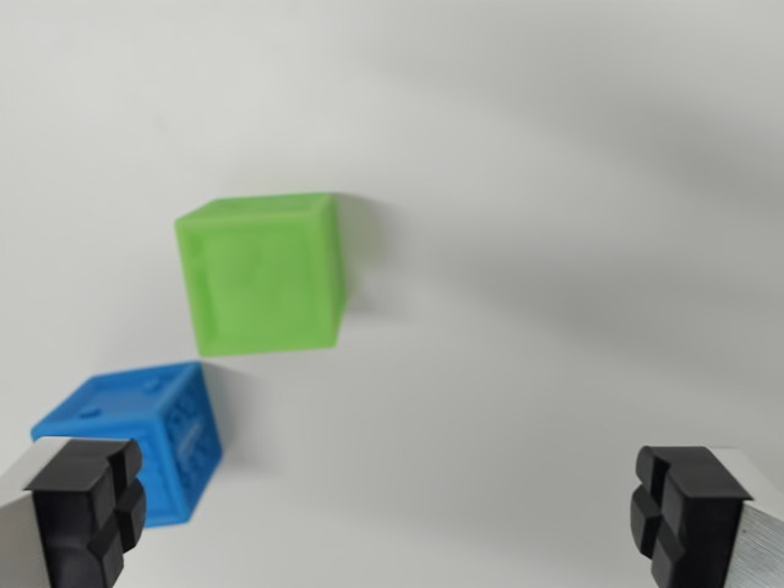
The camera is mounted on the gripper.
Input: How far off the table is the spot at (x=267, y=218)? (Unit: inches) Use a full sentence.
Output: Measured up from the table, the spot at (x=267, y=218) is at 1.9 inches.
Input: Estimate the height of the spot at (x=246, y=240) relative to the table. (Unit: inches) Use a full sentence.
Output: Measured up from the table, the spot at (x=246, y=240) is at 2.0 inches.
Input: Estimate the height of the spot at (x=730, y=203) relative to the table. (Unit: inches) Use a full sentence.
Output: Relative to the table, the height of the spot at (x=730, y=203) is 0.0 inches.
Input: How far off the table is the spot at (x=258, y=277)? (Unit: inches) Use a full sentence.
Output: The spot at (x=258, y=277) is 2.0 inches above the table.
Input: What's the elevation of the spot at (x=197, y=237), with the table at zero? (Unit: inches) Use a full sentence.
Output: The spot at (x=197, y=237) is 2.0 inches above the table.
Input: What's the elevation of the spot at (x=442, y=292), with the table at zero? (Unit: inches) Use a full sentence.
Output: Relative to the table, the height of the spot at (x=442, y=292) is 0.0 inches.
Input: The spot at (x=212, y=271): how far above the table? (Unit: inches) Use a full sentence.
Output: Measured up from the table, the spot at (x=212, y=271) is at 2.0 inches.
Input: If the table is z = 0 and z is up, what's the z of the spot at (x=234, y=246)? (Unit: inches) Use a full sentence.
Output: Measured up from the table, the spot at (x=234, y=246) is at 2.0 inches.
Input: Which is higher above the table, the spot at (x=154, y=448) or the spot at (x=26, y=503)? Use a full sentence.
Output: Of the spot at (x=154, y=448) and the spot at (x=26, y=503), the spot at (x=26, y=503) is higher.
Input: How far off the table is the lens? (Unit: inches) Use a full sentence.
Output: The camera is 11.0 inches above the table.
